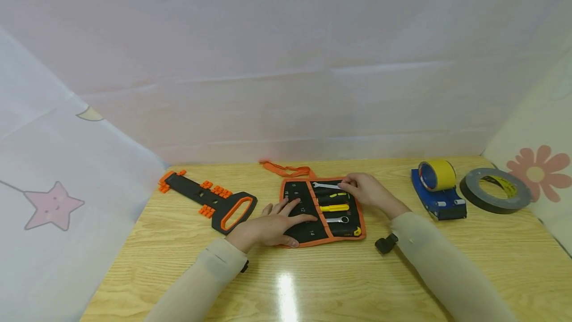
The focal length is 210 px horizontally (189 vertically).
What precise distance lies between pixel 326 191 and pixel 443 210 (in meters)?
0.27

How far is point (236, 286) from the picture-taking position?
0.44 metres

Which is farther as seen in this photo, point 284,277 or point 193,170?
point 193,170

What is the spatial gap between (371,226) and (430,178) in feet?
0.67

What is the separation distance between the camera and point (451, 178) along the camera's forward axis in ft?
1.63

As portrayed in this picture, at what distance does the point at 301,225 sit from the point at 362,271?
16.5 centimetres

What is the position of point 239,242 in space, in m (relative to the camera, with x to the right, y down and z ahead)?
(-0.098, 0.166, 0.389)

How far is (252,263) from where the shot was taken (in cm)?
46.7

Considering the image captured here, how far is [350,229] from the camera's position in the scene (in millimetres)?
486

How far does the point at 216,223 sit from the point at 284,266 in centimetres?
20.3

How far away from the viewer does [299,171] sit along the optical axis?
61.8cm

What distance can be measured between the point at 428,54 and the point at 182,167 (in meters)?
0.70

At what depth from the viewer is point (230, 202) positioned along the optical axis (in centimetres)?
56.8

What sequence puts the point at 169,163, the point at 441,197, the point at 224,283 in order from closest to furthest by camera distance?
the point at 224,283 → the point at 441,197 → the point at 169,163

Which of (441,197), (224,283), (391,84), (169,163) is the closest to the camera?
(224,283)

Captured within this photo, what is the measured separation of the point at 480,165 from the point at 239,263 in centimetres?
69.0

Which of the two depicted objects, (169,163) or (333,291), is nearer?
(333,291)

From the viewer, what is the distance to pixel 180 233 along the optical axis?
52.6 cm

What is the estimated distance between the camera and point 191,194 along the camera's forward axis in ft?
1.96

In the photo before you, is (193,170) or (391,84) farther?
(193,170)

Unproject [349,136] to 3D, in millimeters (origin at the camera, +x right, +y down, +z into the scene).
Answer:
(151, -70, 566)

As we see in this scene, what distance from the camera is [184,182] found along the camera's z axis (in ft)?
2.07

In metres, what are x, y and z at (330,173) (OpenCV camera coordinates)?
(0.107, 0.041, 0.602)
